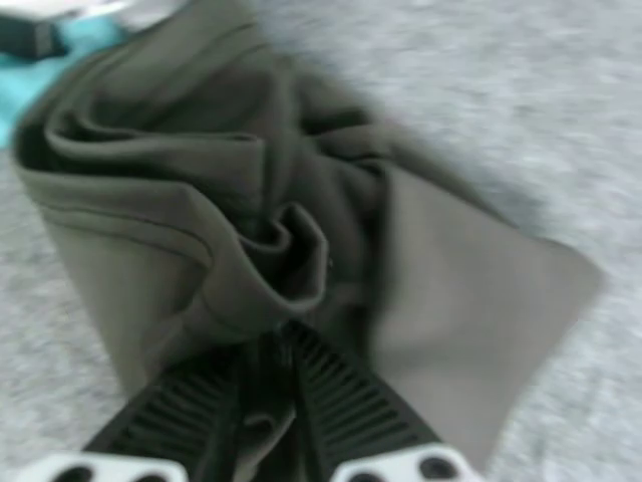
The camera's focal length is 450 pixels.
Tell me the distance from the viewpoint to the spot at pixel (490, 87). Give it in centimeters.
17.3 cm

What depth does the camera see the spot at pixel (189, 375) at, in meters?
0.099 m

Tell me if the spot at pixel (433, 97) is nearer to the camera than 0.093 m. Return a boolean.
false

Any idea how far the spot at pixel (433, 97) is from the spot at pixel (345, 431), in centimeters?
13.1 cm

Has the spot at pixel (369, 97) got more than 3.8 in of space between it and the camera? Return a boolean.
true

